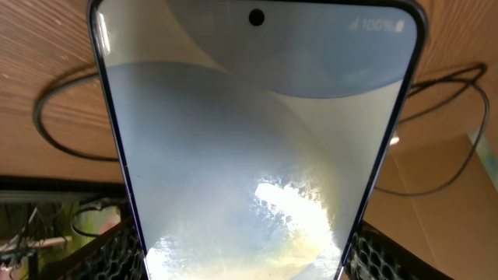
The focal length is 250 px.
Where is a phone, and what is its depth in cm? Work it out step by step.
Position in the image: (257, 86)
Edges: (115, 140), (389, 140)
Apparent size = 389 - 115 = 274 px
Physical size ≈ 7.6 cm
Depth = focal length · physical size / apparent size = 250 · 7.6 / 274 = 6.9 cm
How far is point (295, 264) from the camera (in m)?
0.092
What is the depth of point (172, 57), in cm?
6.1
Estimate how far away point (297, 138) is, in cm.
7.0
